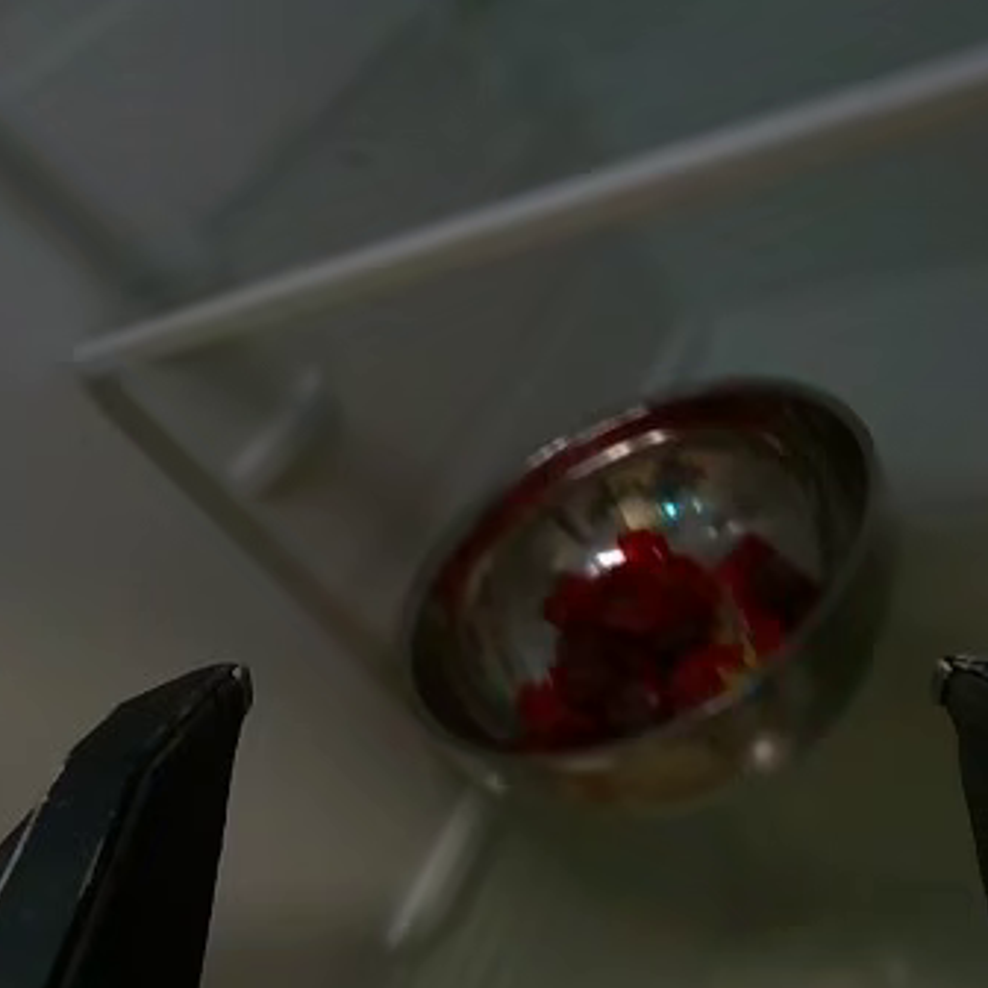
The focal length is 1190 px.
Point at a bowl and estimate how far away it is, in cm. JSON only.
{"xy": [727, 460], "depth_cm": 40.6}
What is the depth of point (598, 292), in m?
0.518
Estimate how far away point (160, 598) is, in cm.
35.6
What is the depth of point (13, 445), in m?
0.328
